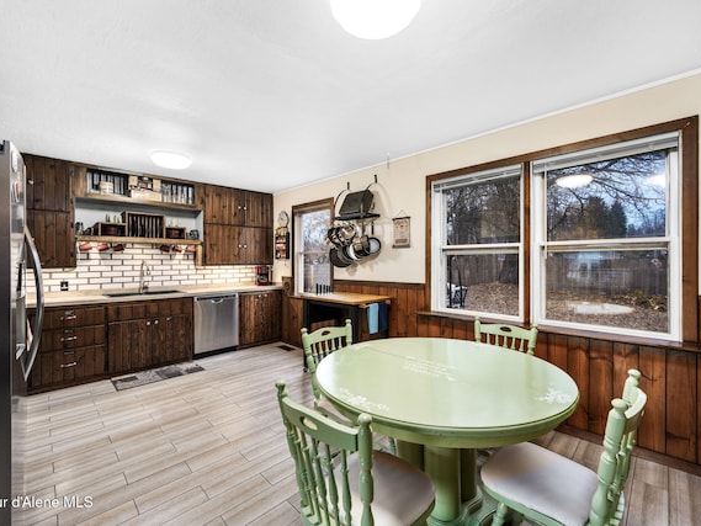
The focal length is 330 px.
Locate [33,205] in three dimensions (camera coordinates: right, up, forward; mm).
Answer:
(-3364, 616, 3620)

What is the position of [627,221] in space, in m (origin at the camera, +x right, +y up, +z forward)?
(2.03, 0.31, 2.35)

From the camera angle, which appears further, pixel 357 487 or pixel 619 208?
pixel 619 208

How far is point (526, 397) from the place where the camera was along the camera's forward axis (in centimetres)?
140

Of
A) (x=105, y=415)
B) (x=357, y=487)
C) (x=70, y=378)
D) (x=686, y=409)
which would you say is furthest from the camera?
(x=70, y=378)

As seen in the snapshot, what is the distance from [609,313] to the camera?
7.99ft

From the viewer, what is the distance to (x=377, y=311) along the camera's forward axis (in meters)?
3.60

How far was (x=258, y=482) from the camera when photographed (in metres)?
2.03

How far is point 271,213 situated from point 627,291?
15.7 feet

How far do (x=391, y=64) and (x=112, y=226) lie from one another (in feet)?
12.8

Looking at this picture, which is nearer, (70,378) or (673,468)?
(673,468)

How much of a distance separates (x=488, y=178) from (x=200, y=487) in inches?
127

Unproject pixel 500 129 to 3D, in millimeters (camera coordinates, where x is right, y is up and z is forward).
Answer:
(1344, 1185, 2903)

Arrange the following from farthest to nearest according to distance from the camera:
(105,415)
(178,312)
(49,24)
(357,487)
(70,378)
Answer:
(178,312) > (70,378) > (105,415) > (49,24) > (357,487)

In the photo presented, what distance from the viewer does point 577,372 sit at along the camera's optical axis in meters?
2.42

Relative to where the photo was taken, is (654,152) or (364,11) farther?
(654,152)

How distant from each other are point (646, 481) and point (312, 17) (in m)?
3.21

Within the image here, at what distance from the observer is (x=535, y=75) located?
206cm

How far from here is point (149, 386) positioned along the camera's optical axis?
3535mm

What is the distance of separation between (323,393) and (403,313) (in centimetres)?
225

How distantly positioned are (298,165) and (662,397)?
3.88 metres

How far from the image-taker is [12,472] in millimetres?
1360

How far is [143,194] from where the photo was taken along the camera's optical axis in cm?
432
